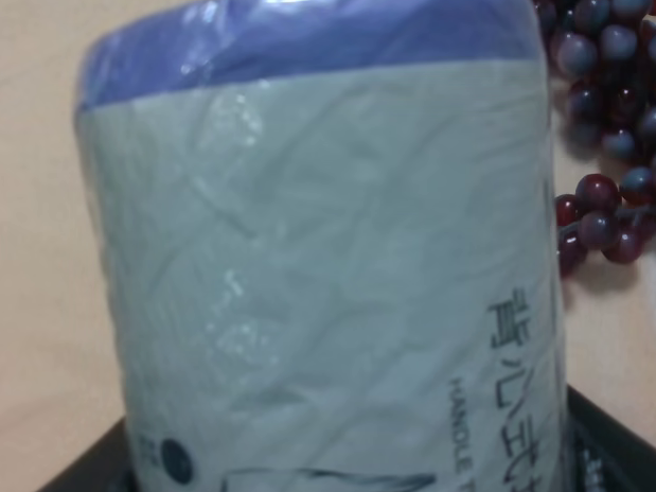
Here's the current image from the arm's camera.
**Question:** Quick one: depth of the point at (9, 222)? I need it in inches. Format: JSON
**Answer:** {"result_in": 12.9}

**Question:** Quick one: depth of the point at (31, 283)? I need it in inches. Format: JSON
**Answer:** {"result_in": 12.6}

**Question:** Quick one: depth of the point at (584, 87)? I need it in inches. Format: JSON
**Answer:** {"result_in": 11.9}

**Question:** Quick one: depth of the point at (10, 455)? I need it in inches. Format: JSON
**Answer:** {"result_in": 11.5}

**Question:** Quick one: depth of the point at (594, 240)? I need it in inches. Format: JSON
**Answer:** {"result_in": 11.0}

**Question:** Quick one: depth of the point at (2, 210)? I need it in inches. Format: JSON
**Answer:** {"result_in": 13.0}

